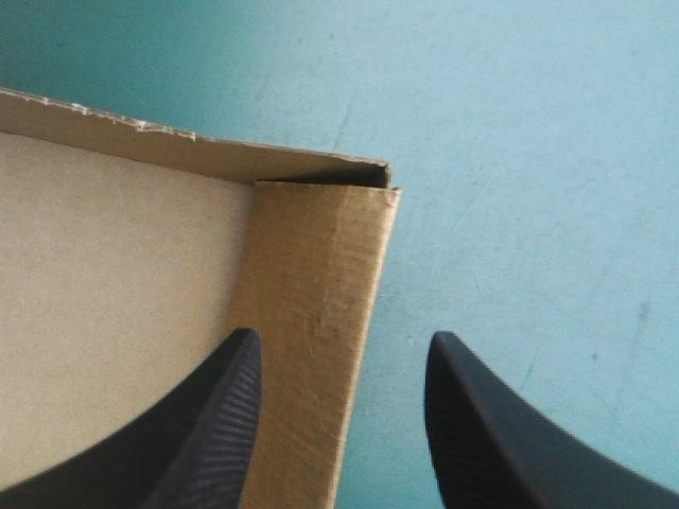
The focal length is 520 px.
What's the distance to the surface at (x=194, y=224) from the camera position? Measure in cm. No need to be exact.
Depth: 26 centimeters.

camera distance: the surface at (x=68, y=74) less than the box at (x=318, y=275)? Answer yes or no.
no

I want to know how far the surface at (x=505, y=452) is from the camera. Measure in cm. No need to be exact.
Around 7 centimeters.

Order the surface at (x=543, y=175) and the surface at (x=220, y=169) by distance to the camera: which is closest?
The surface at (x=220, y=169) is closer.

